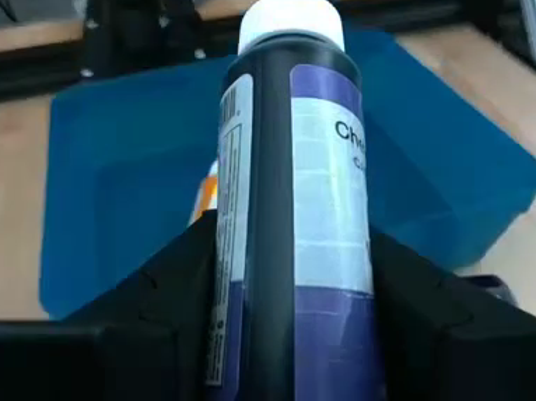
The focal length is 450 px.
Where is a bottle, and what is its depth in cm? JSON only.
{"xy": [291, 351], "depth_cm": 7.1}
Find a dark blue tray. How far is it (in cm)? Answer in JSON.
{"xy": [456, 179], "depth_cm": 29.6}
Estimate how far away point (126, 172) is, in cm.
35.0
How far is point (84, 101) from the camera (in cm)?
32.3
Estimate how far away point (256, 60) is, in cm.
9.7
